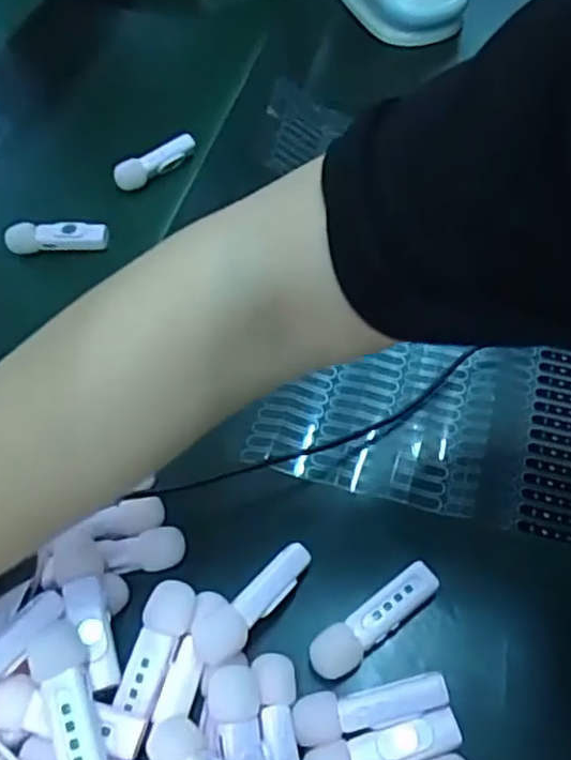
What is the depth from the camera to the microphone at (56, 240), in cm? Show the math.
Edge pixels: (4, 239), (109, 239)
Actual size parallel to the image plane ~ 7.0 cm
Apparent size = 109 - 4 = 105 px
Focal length ~ 670 px
Distance = focal length * actual size / apparent size = 670 * 7.0 / 105 = 44.7 cm
